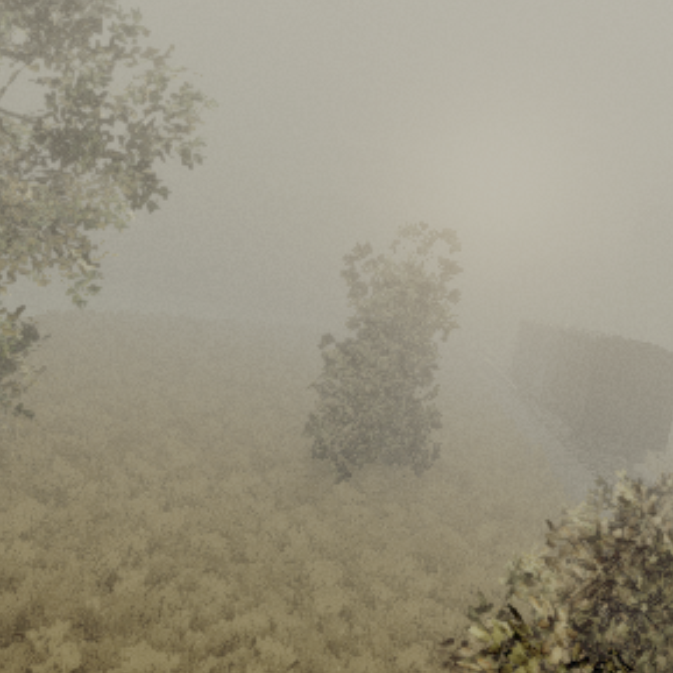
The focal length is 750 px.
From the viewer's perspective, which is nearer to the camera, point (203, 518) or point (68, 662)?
point (68, 662)

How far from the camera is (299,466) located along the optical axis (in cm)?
2063

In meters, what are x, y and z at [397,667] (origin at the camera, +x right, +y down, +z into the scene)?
(1.00, 4.80, 11.70)

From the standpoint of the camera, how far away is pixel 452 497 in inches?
790

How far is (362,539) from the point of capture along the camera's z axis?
1632 cm

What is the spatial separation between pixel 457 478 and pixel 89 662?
14.9 meters

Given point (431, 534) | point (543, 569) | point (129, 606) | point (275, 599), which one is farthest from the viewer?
point (431, 534)

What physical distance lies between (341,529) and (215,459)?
4.38 m

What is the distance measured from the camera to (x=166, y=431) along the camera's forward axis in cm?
2175

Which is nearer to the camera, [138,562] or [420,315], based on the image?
[138,562]

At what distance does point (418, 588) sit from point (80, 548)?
6.02 metres

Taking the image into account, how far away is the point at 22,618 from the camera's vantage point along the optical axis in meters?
11.4

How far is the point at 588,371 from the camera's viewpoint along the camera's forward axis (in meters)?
27.9

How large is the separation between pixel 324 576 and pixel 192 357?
24.4 m

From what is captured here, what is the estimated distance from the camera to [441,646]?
10.1 metres

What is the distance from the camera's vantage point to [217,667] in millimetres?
11093

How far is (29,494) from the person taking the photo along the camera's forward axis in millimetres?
16071

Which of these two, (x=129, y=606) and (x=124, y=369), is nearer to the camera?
(x=129, y=606)

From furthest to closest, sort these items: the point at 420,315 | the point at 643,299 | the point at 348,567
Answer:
1. the point at 643,299
2. the point at 420,315
3. the point at 348,567

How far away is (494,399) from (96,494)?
106 feet

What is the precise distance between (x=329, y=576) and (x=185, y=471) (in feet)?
17.5

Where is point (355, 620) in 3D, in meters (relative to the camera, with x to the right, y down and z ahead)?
(0.42, 4.58, 13.02)
